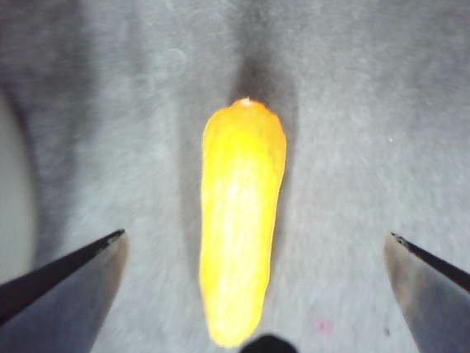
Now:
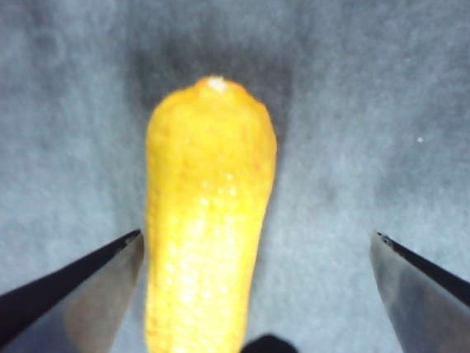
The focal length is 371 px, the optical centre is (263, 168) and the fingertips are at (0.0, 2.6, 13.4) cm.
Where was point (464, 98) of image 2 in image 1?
[420, 108]
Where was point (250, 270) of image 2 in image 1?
[270, 226]
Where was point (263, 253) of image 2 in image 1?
[282, 227]
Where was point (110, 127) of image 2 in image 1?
[180, 137]
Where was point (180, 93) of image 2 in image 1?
[224, 109]
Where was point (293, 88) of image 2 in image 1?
[299, 106]
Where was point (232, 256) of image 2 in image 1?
[256, 211]
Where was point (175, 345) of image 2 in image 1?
[219, 278]
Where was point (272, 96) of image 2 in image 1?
[285, 112]
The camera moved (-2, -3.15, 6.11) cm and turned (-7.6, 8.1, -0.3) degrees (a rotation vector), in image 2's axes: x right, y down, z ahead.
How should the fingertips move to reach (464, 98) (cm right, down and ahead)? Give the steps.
In image 1: (420, 108)
Lens distortion: small
With the camera's turn undone = (420, 108) rotated by (7.6, -8.1, 0.3) degrees = (365, 61)
Shift in x = 365 - 464 = -99 px
Pixels from centre = 365 - 263 = 102 px
Depth = (focal length · move right - pixels from centre · move ahead) / shift = (371 · (-2) - 102 · 6.11) / (-99) = (-742 - 623.22) / (-99) = -1365.22 / (-99) = 13.8 cm
Right of the camera = (x - centre x) · depth / focal length = (464 - 263) · 13.8 / 371 = 7.5 cm
Down from the camera = (y - centre y) · depth / focal length = (98 - 168) · 13.8 / 371 = -2.6 cm
From the fingertips = (right, down, depth) - fingertips = (7.5, -2.6, 13.8) - (0.0, 2.6, 13.4) = (7.5, -5.2, 0.4) cm
Between the fingers? no
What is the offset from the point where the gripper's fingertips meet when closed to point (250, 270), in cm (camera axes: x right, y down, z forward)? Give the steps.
In image 1: (270, 226)
Lens distortion: small
With the camera's turn undone = (270, 226) rotated by (7.6, -8.1, 0.3) degrees = (217, 176)
Shift in y = 176 - 270 = -94 px
Pixels from centre = 176 - 168 = 8 px
Depth = (focal length · move down - pixels from centre · move ahead) / shift = (371 · (-3.15) - 8 · 6.11) / (-94) = (-1168.65 - 48.88) / (-94) = -1217.53 / (-94) = 13.0 cm
Right of the camera = (x - centre x) · depth / focal length = (250 - 263) · 13.0 / 371 = -0.5 cm
Down from the camera = (y - centre y) · depth / focal length = (270 - 168) · 13.0 / 371 = 3.6 cm
From the fingertips = (right, down, depth) - fingertips = (-0.5, 3.6, 13.0) - (0.0, 2.6, 13.4) = (-0.5, 1.0, -0.4) cm
Between the fingers? yes
